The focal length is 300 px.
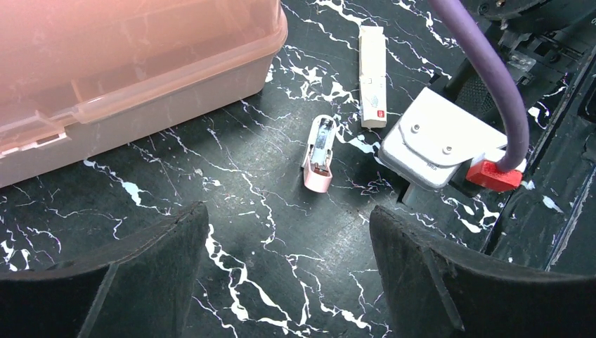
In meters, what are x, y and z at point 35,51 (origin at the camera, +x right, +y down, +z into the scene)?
(-0.134, -0.063, 0.157)

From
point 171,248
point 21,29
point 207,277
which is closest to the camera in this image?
point 171,248

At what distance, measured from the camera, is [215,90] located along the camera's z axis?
0.903 feet

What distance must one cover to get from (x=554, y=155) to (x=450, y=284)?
427 mm

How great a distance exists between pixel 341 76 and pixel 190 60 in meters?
0.20

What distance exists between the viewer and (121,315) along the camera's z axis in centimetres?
7.5

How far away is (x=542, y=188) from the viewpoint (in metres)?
0.37

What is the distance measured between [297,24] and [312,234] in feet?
0.82

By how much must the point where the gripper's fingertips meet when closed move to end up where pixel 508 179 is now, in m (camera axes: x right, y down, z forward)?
(0.113, -0.014, 0.004)

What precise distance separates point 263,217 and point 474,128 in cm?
21.7

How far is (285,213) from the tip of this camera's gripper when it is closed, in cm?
17.7

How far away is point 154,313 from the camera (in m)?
0.09

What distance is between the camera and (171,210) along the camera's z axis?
311 mm

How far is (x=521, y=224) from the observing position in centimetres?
35.8

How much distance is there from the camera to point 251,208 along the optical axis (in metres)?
0.32

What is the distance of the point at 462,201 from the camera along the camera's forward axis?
35.1 cm

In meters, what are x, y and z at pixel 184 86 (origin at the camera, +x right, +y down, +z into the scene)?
(-0.080, -0.063, 0.224)

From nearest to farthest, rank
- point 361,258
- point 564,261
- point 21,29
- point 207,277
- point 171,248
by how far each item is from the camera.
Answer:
point 171,248, point 21,29, point 207,277, point 361,258, point 564,261

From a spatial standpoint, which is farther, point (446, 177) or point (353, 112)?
point (353, 112)

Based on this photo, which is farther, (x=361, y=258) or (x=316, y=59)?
(x=316, y=59)

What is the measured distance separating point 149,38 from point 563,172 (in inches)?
18.73

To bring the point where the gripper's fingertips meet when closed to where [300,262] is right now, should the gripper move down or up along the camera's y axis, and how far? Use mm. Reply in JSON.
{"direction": "down", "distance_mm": 76}

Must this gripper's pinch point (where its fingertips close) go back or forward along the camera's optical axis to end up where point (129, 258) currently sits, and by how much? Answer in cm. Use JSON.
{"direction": "back", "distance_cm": 7.0}

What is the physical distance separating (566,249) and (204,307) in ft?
1.37

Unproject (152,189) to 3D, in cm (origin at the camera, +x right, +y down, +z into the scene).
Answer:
(-14.5, 1.8, 31.2)

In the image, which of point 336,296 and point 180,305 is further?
point 336,296

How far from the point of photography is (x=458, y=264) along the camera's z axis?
0.07m
